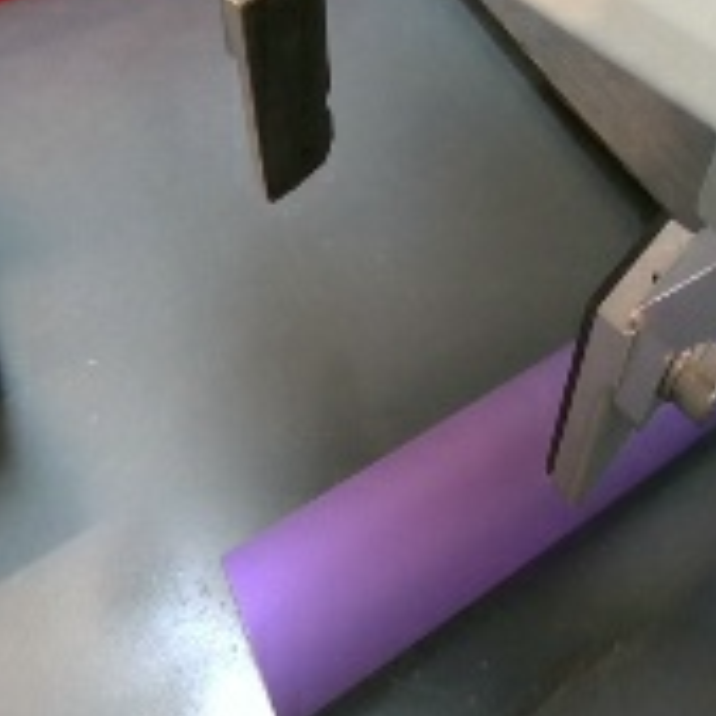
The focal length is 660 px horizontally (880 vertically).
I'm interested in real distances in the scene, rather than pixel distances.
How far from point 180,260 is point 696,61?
179 millimetres

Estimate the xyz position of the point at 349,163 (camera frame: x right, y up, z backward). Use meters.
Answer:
(-0.003, 0.052, -0.243)

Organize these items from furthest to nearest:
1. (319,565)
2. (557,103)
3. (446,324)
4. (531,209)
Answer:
(557,103) > (531,209) > (446,324) > (319,565)

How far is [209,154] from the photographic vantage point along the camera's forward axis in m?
0.246

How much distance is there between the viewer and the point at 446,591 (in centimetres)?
14.2

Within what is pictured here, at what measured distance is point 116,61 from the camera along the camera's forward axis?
0.897ft

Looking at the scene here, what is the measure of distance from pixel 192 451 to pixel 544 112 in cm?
16.4

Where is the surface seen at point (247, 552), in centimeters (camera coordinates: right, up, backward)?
(-2.3, -3.1, -13.9)

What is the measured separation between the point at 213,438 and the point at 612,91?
0.164 metres

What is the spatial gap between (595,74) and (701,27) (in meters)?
0.187

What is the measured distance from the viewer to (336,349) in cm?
20.3

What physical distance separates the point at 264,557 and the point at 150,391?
0.250 ft

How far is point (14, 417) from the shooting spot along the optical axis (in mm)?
193

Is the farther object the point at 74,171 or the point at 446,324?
the point at 74,171

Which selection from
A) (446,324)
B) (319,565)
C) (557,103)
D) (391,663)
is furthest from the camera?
(557,103)

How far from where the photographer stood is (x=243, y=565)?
136 mm

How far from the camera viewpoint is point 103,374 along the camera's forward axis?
20.0cm

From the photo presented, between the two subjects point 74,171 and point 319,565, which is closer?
point 319,565

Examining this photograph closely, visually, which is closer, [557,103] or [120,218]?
[120,218]

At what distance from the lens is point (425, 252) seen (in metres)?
0.221

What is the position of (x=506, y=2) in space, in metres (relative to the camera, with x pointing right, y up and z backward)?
(0.060, 0.108, -0.273)

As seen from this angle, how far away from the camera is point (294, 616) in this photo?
131 mm

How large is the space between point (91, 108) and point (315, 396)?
0.445 feet
